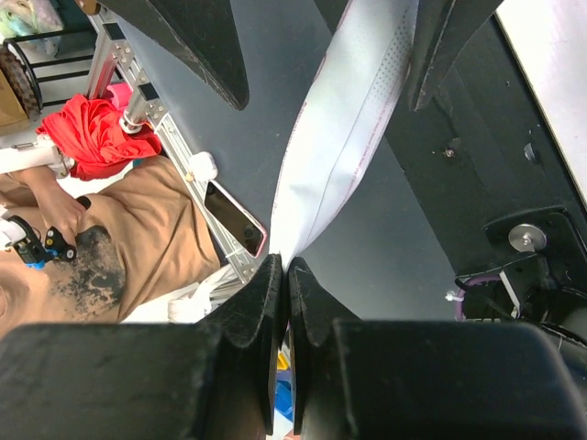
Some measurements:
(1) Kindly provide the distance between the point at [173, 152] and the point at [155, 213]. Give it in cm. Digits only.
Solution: 28.2
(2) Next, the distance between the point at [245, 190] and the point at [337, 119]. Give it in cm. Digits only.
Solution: 48.7
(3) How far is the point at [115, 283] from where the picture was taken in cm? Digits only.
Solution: 93.4
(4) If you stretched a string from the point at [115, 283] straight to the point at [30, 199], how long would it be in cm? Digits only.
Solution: 28.1
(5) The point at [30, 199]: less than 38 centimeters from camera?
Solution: no
